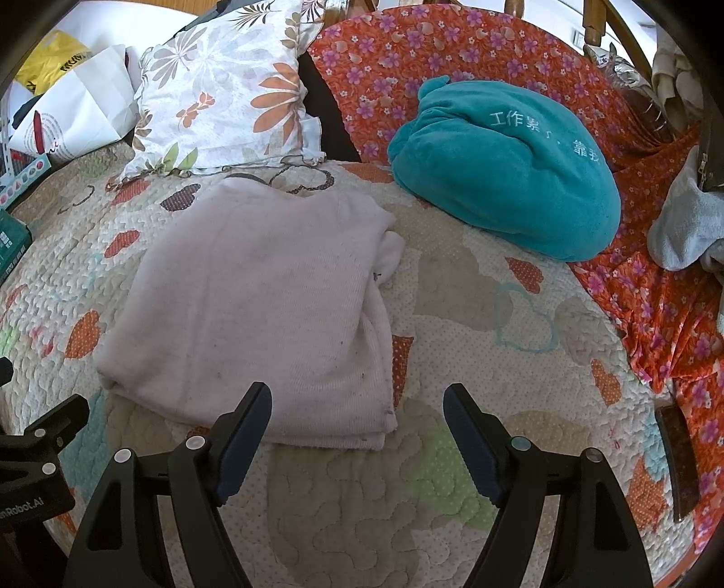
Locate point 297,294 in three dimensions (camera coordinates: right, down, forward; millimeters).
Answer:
(-40, -11, 179)

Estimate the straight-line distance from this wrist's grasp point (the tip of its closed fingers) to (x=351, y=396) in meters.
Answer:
0.019

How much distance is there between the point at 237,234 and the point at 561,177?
368 mm

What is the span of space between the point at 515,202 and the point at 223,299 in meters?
0.326

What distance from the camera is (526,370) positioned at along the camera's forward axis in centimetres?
21.1

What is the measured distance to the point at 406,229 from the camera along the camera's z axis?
31.5 centimetres

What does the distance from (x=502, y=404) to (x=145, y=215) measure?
504 millimetres

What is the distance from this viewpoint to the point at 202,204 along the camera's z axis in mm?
229

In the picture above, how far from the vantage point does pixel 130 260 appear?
0.250m

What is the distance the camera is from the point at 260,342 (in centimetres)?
16.1

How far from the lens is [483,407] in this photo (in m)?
0.186

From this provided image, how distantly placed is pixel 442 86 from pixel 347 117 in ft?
0.623

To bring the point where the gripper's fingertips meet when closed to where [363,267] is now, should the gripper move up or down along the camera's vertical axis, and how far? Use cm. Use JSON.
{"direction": "up", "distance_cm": 6.7}

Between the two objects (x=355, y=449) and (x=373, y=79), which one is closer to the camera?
(x=355, y=449)

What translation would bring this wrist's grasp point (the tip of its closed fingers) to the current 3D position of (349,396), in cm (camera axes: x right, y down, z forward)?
(-0.6, 1.0, 1.5)

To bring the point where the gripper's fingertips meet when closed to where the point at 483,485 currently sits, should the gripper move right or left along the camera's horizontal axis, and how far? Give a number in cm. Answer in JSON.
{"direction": "right", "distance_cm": 3.7}

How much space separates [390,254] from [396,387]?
0.131m

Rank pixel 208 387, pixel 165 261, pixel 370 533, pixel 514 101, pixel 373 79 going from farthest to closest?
pixel 373 79, pixel 514 101, pixel 165 261, pixel 208 387, pixel 370 533

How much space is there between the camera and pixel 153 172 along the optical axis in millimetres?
390

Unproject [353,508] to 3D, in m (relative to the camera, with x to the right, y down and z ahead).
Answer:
(-0.002, 0.112, 0.129)

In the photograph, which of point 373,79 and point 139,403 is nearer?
point 139,403

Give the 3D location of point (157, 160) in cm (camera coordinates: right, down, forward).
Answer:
(-38.4, -28.9, 37.1)

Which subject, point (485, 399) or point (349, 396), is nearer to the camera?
point (349, 396)

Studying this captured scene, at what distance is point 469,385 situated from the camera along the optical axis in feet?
0.648

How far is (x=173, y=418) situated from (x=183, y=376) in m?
0.031

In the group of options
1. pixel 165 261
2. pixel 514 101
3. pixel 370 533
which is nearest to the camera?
pixel 370 533

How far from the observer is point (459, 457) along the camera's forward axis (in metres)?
0.156
